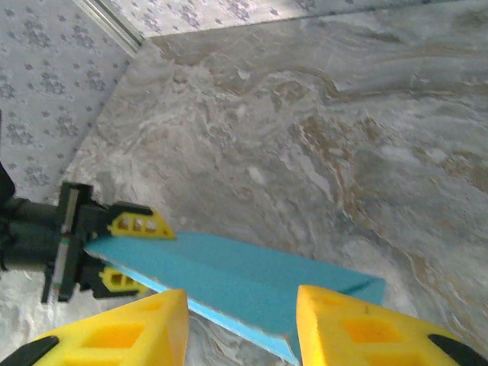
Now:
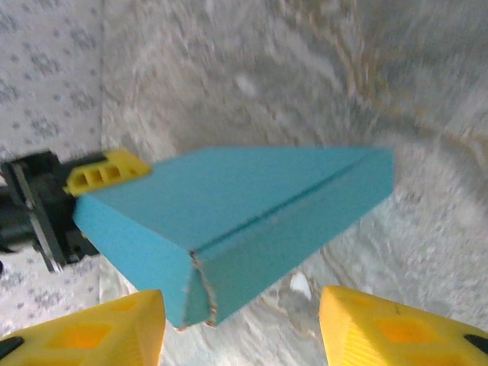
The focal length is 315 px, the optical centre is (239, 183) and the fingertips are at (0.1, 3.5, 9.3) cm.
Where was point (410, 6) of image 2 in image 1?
[384, 171]
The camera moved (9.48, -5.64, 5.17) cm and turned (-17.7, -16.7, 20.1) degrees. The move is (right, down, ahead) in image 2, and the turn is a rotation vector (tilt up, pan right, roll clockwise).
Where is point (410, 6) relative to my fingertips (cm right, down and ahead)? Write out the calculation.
Same point in image 1: (384, 171)
Lens distortion: small
Corrected for the turn = (384, 171) rotated by (17.7, 16.7, -20.1) degrees = (500, -31)
Parallax in x = 500 - 410 = 90 px
Pixels from centre = 500 - 239 = 261 px
Depth = (focal length × move right - pixels from centre × move ahead) / parallax = (315 × 9.48 - 261 × 5.17) / 90 = (2986.2 - 1349.37) / 90 = 1636.83 / 90 = 18.2 cm
Right of the camera ≈ 10.0 cm
Down from the camera ≈ -10.4 cm
From the fingertips = (right, down, depth) - fingertips = (10.0, -10.4, 18.2) - (0.1, 3.5, 9.3) = (9.9, -13.9, 8.9) cm
Between the fingers? no
